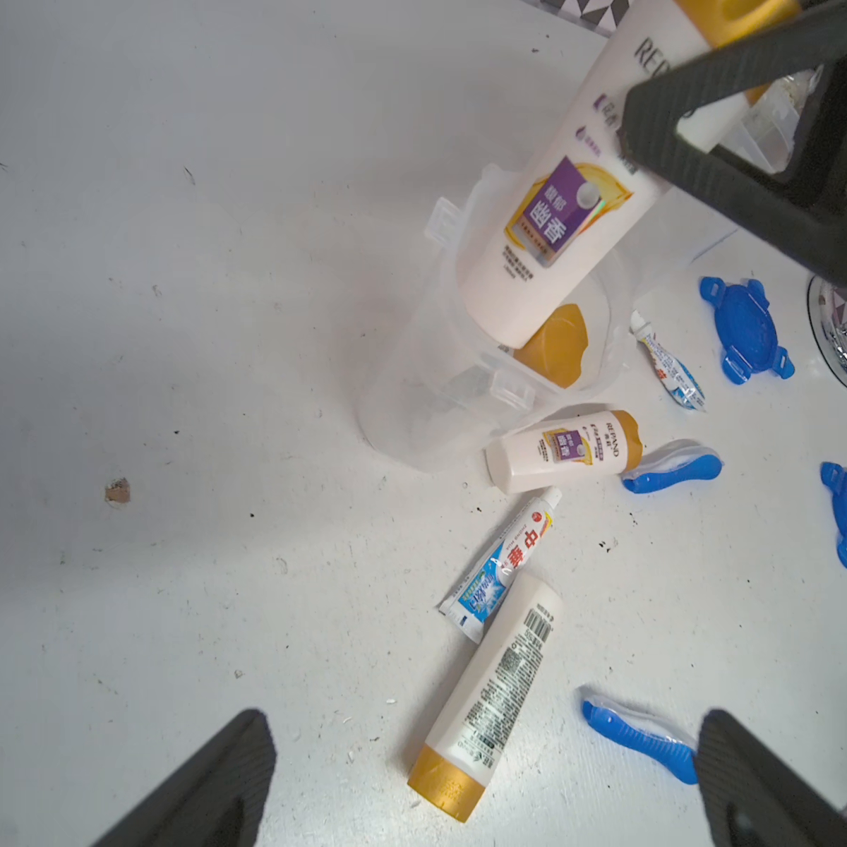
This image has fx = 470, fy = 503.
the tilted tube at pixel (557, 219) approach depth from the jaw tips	0.104 m
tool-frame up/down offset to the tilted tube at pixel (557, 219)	Up 0.083 m
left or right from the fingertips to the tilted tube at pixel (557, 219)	Right
